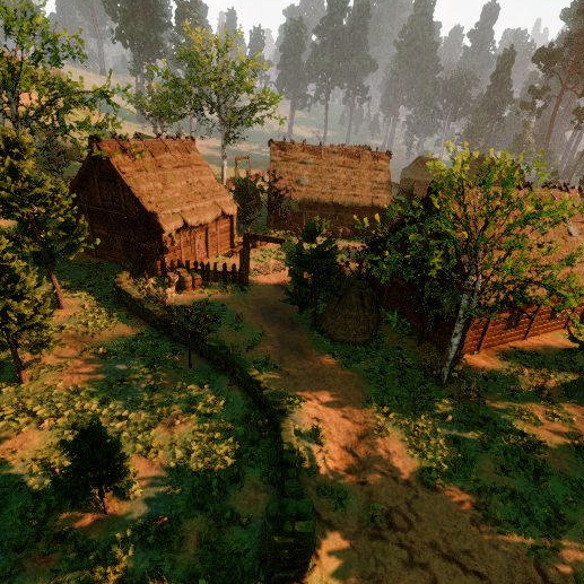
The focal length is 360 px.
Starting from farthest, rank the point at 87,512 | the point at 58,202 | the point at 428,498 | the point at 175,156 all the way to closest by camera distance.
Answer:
1. the point at 175,156
2. the point at 58,202
3. the point at 428,498
4. the point at 87,512

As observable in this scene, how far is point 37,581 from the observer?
8.85 metres

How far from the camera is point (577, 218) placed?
21.8 m

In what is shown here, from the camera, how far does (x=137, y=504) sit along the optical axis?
10734 millimetres

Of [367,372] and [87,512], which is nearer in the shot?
[87,512]

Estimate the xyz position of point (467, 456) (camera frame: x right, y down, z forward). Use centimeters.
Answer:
(657, 618, 1273)

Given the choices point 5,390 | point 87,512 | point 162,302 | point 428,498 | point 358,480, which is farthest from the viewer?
point 162,302

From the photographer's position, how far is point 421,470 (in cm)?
1204

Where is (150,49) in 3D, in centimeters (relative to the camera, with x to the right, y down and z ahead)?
(-2843, -4929, 7934)

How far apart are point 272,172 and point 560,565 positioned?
34.8 meters

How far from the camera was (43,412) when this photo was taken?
44.7 ft

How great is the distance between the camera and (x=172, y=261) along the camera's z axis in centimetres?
2424

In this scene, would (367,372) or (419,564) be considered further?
(367,372)

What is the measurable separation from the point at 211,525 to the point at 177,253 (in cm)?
1878

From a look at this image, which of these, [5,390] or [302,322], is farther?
[302,322]

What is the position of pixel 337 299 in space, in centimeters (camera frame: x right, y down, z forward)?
(228, 43, 1772)

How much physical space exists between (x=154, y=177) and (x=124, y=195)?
2.25 m

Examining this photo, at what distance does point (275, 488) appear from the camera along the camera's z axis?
1124 cm

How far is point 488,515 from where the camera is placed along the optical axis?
10645 mm

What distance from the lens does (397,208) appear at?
15372 millimetres

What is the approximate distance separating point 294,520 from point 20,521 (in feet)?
26.0

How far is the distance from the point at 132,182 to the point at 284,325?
13.0 meters

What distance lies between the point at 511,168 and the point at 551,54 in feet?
238
